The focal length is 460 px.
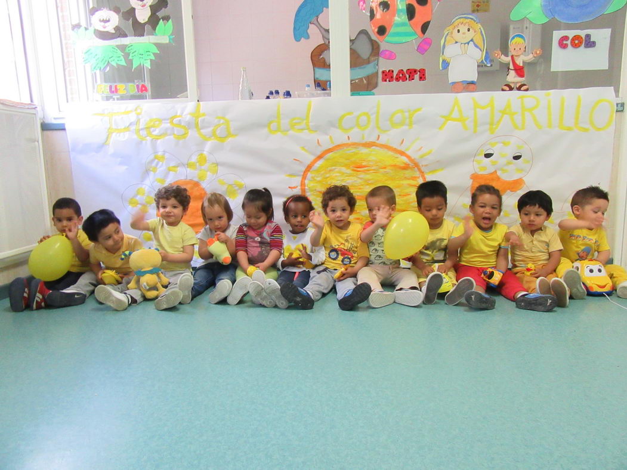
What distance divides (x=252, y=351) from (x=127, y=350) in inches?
18.5

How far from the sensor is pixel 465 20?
261 centimetres

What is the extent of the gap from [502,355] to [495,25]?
2215 mm

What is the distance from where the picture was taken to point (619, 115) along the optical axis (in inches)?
100

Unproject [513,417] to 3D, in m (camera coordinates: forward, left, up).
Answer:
(1.19, -0.52, -0.48)

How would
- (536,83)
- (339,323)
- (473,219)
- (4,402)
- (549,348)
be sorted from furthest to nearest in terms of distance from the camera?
(536,83) → (473,219) → (339,323) → (549,348) → (4,402)

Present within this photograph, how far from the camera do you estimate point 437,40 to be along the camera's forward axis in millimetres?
2656

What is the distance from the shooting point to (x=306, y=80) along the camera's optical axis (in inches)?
171

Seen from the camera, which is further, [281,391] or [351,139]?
[351,139]

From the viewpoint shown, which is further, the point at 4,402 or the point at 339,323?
the point at 339,323

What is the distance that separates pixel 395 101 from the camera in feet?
8.61

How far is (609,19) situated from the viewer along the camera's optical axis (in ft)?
8.14

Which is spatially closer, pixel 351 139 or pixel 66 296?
pixel 66 296

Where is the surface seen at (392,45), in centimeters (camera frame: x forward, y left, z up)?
(270, -47, 112)

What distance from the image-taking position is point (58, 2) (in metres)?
2.89

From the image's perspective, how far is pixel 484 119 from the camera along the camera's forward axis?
2.58 metres

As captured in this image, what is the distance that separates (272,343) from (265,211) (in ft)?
3.22

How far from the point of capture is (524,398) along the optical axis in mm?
1286

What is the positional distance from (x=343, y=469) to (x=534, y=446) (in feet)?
1.51

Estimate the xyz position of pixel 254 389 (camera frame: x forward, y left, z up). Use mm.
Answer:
(1373, 178, -466)

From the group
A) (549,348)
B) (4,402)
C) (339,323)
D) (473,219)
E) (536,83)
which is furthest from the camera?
(536,83)

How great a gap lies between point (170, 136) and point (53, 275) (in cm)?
103

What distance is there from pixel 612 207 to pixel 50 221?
3381 mm
